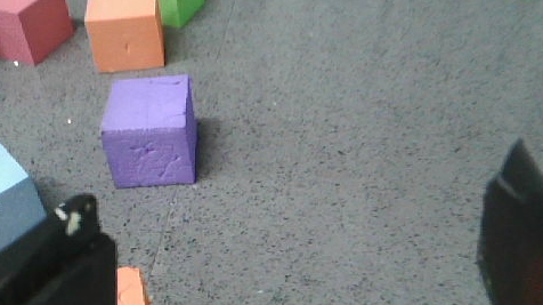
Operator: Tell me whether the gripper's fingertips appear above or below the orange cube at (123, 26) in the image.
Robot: Below.
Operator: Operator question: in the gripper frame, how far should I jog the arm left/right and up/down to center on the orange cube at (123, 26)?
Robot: 14.8 centimeters left, then 6.5 centimeters down.
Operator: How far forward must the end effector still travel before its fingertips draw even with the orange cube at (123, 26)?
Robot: 39.0 centimeters.
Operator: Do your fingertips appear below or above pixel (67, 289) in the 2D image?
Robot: Above.
